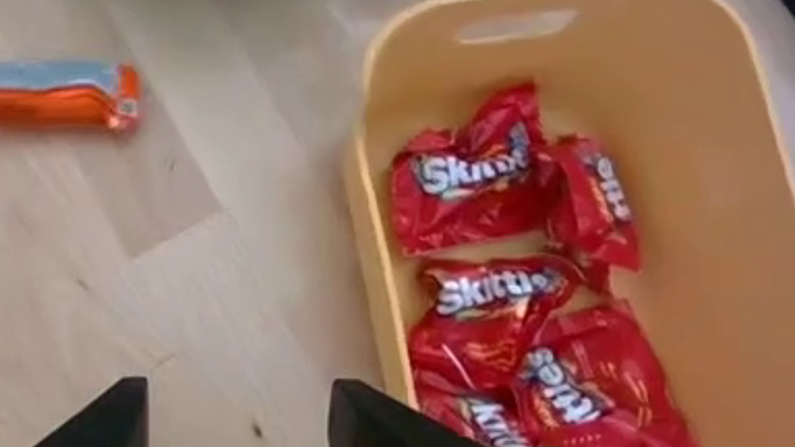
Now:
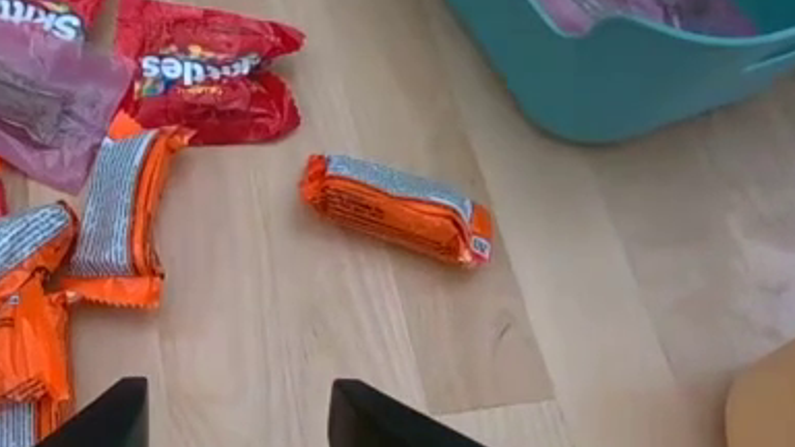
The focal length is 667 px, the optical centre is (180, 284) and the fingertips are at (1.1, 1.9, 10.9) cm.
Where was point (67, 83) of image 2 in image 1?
out of view
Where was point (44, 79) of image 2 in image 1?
out of view
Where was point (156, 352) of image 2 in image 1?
out of view
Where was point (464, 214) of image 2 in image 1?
[105, 84]
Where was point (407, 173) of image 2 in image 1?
[49, 63]
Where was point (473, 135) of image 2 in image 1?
[105, 1]
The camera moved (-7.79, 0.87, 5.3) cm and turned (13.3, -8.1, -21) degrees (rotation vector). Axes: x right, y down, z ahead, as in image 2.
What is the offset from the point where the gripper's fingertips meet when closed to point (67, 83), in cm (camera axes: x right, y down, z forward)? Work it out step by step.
In image 1: out of view, so can't triangulate
Depth by eye ≈ 28.1 cm
Right of the camera = (x - centre x) * depth / focal length = (67 - 180) * 28.1 / 667 = -4.8 cm
Down from the camera = (y - centre y) * depth / focal length = (83 - 284) * 28.1 / 667 = -8.5 cm
From the fingertips = (right, down, depth) - fingertips = (-4.8, -8.5, 28.1) - (1.1, 1.9, 10.9) = (-5.9, -10.4, 17.2) cm
Would the fingertips close on that exact spot? no
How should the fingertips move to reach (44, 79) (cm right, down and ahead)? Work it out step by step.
In image 1: out of view, so can't triangulate
Depth by eye ≈ 28.2 cm
Right of the camera = (x - centre x) * depth / focal length = (44 - 180) * 28.2 / 667 = -5.7 cm
Down from the camera = (y - centre y) * depth / focal length = (79 - 284) * 28.2 / 667 = -8.7 cm
From the fingertips = (right, down, depth) - fingertips = (-5.7, -8.7, 28.2) - (1.1, 1.9, 10.9) = (-6.8, -10.6, 17.3) cm
Would the fingertips close on that exact spot? no
